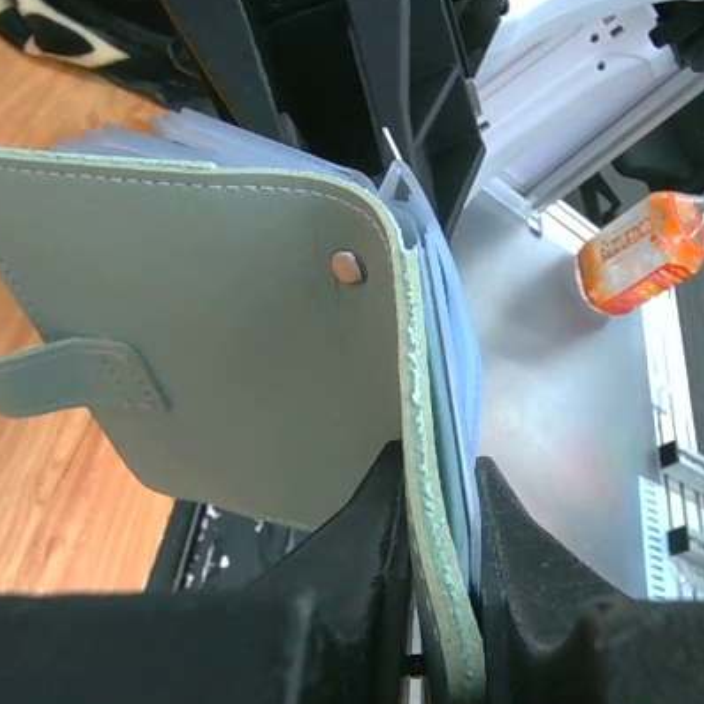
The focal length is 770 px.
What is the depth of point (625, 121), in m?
0.862
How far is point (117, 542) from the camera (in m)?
0.457
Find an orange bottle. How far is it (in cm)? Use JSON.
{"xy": [644, 253], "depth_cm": 88.0}
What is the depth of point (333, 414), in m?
0.154
